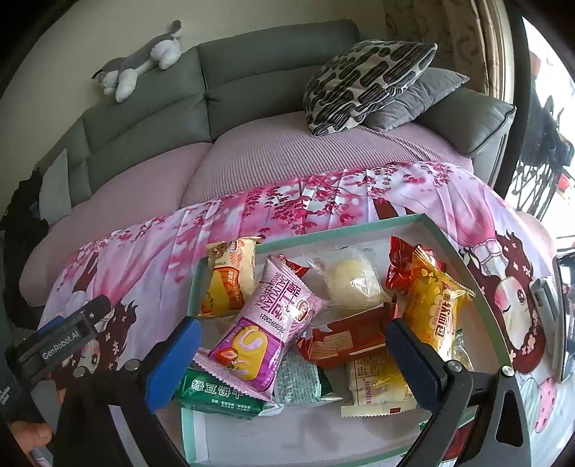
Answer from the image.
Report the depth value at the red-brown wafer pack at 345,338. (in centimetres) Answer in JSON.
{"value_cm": 13.5}
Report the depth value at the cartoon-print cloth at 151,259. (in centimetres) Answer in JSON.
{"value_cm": 31.0}
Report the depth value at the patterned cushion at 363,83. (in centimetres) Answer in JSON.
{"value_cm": 38.9}
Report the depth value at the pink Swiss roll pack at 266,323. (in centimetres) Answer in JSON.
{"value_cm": 14.1}
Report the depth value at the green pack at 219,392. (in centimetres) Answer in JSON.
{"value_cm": 13.1}
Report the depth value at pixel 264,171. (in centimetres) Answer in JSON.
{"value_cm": 43.1}
